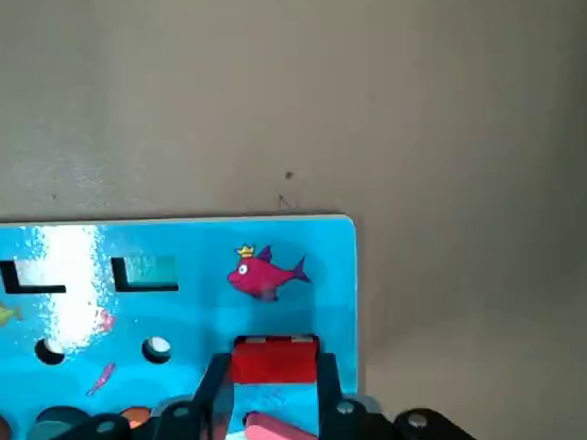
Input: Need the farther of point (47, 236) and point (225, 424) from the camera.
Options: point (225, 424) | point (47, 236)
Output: point (47, 236)
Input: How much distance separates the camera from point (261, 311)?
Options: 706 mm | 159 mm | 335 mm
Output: 159 mm
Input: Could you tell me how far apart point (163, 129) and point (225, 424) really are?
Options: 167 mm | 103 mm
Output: 103 mm
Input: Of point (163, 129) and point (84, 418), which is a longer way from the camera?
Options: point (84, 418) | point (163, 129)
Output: point (84, 418)
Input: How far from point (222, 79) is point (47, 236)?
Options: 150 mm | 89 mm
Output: 89 mm
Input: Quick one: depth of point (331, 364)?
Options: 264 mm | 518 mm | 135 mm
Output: 135 mm
